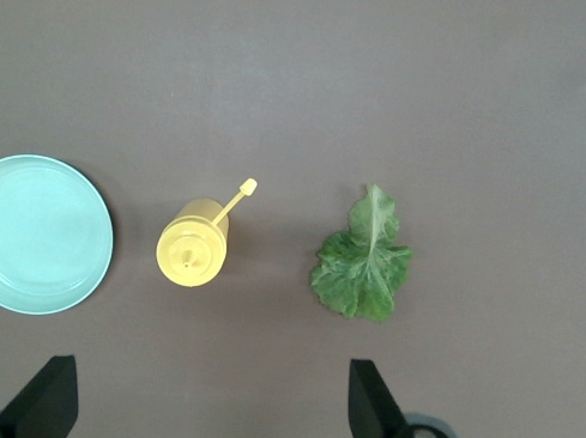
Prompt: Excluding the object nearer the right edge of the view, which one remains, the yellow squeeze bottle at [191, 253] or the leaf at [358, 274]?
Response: the yellow squeeze bottle

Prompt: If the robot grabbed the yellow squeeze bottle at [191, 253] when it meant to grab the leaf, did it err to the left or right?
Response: left

